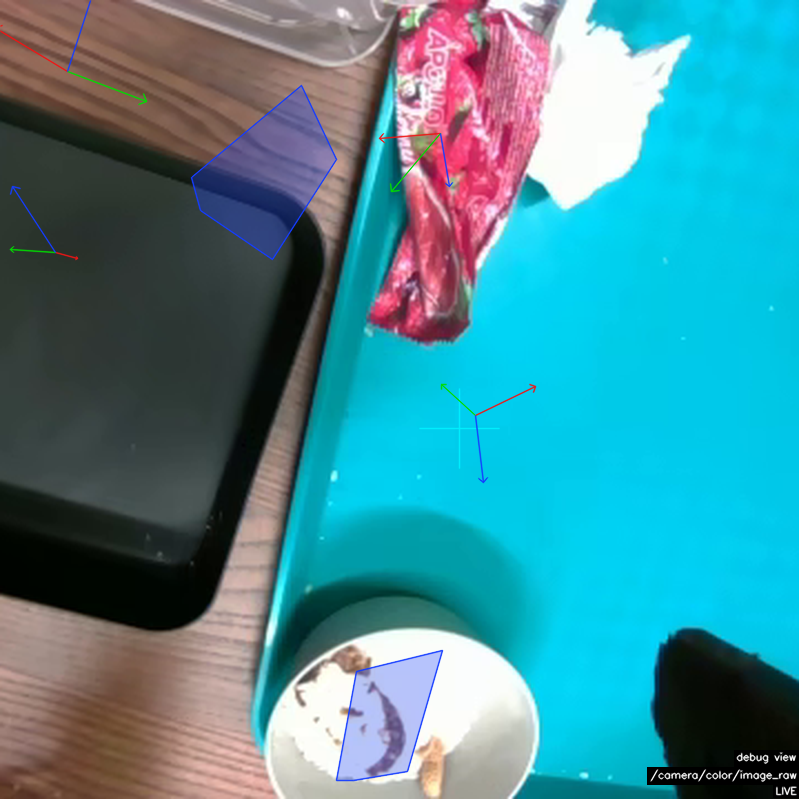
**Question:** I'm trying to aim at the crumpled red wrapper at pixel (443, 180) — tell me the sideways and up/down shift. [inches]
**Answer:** right: 1.9; up: 1.1

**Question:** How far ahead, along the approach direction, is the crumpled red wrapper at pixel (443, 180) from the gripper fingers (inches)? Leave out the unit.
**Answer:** 8.2

